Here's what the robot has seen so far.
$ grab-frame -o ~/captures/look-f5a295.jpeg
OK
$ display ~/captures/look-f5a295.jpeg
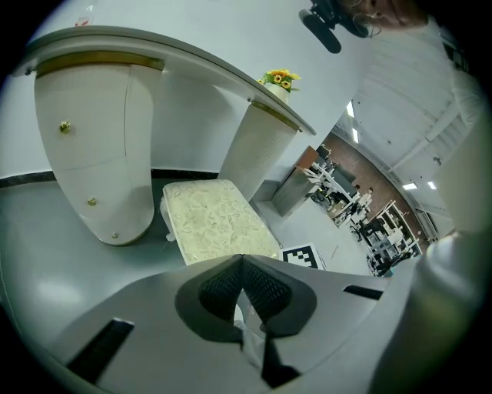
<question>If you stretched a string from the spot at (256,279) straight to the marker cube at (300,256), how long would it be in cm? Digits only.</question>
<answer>12.9</answer>
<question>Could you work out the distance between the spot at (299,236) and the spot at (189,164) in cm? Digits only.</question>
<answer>177.8</answer>
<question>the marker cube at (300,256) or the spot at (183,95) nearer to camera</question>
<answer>marker cube at (300,256)</answer>
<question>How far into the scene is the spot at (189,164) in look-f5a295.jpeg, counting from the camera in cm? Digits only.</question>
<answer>86.0</answer>
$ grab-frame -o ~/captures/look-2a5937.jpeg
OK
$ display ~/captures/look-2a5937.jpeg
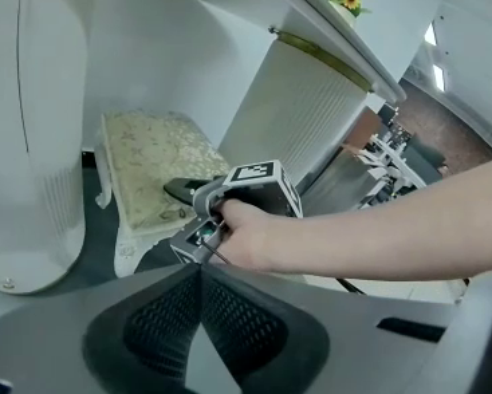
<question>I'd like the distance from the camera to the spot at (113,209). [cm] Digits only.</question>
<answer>64.0</answer>
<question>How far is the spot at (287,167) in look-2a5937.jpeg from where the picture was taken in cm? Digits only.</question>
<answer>52.2</answer>
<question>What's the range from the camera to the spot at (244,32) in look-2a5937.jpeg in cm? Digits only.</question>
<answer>59.2</answer>
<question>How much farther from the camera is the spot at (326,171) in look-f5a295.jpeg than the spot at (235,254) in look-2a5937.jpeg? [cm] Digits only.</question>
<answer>273.1</answer>
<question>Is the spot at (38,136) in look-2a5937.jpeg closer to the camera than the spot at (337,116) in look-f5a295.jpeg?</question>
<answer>yes</answer>
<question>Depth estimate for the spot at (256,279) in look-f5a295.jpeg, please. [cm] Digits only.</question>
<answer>7.9</answer>
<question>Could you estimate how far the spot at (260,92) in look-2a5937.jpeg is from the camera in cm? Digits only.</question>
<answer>45.6</answer>
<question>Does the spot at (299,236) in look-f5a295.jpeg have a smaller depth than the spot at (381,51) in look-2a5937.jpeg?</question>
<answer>no</answer>
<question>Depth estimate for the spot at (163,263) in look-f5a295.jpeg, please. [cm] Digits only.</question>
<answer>44.9</answer>
